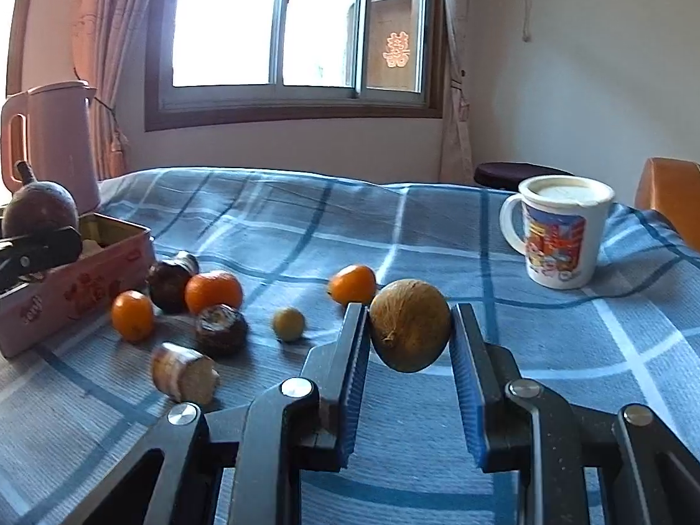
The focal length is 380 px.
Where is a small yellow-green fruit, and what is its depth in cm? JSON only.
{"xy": [288, 324], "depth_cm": 25.4}
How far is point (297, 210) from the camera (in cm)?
48.4
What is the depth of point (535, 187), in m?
0.384
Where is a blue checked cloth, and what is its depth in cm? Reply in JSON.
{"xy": [651, 347], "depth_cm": 22.1}
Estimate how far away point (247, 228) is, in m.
0.450
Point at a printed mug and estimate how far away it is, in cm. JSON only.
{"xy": [560, 232], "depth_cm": 33.7}
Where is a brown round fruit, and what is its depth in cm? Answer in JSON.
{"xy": [411, 335], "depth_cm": 10.5}
